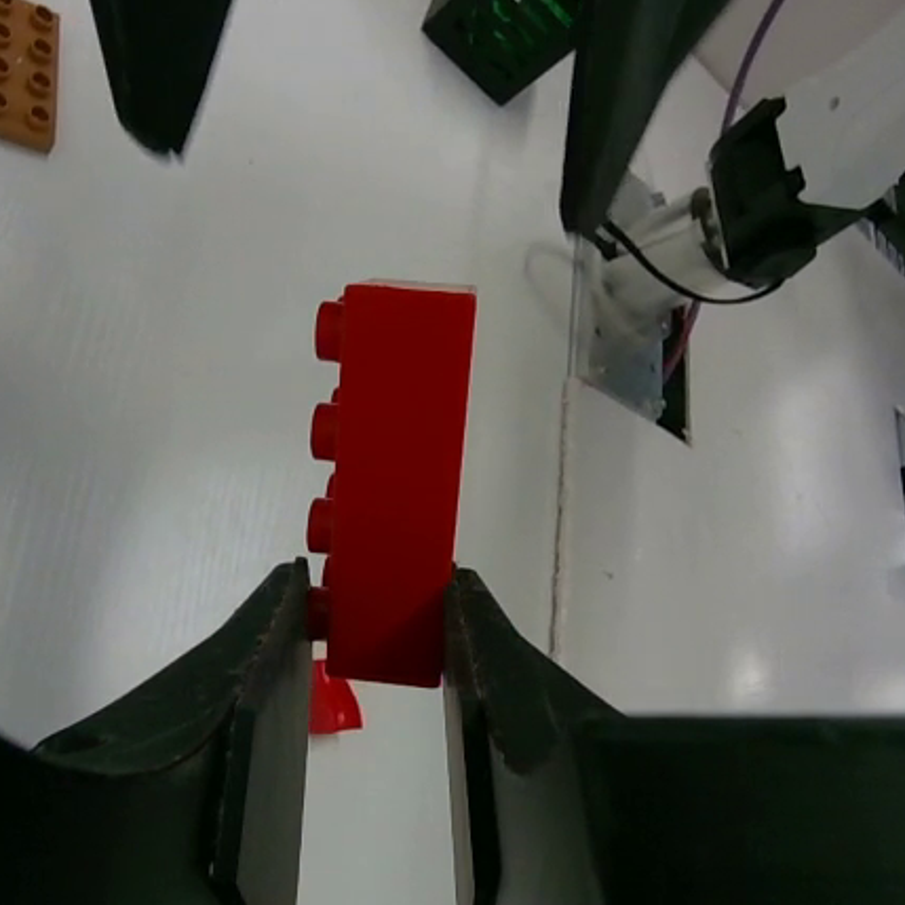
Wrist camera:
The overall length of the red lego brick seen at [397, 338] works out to 6.4 cm.
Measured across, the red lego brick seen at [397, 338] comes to 2.0 cm.
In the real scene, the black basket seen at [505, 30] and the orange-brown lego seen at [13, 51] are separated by 30.0 cm, point to point.
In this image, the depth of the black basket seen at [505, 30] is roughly 51.1 cm.
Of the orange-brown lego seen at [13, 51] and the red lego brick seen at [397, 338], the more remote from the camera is the orange-brown lego.
